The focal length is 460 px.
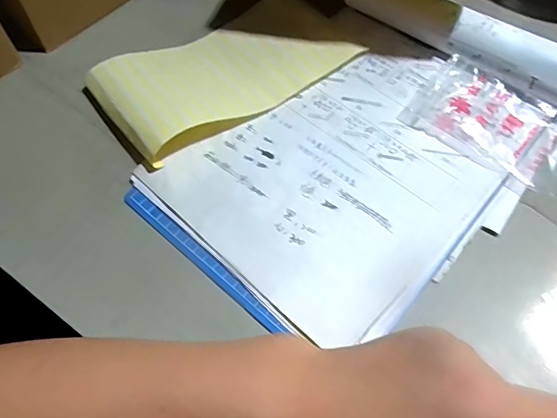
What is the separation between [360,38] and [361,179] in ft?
0.501

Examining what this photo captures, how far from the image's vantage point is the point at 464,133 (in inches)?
14.36

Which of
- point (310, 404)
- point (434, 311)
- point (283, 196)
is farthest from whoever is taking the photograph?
point (283, 196)

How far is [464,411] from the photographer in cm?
19.8

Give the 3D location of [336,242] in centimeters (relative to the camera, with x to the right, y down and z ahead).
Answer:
(4.1, 2.4, 32.7)

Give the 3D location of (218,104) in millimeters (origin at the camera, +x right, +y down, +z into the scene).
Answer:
(-48, -83, 367)

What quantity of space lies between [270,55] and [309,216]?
167mm

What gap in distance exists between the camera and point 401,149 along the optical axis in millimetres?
366

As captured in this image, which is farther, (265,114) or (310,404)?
(265,114)

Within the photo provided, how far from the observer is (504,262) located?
0.327 m

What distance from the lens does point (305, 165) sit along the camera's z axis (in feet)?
1.185

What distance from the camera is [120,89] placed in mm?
383

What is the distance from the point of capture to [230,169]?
0.363 metres

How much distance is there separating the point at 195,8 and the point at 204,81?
0.395 feet

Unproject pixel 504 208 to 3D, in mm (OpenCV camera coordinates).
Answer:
(165, -1, 342)

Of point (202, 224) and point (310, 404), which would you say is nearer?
point (310, 404)

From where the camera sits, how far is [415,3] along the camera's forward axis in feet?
1.343

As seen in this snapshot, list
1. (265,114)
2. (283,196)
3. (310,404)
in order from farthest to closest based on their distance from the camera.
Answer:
1. (265,114)
2. (283,196)
3. (310,404)

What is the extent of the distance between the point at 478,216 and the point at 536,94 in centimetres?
11.8

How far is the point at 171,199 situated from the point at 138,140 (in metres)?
0.055

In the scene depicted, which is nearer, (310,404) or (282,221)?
(310,404)

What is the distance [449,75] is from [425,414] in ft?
0.939

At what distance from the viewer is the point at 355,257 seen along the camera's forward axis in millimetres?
320
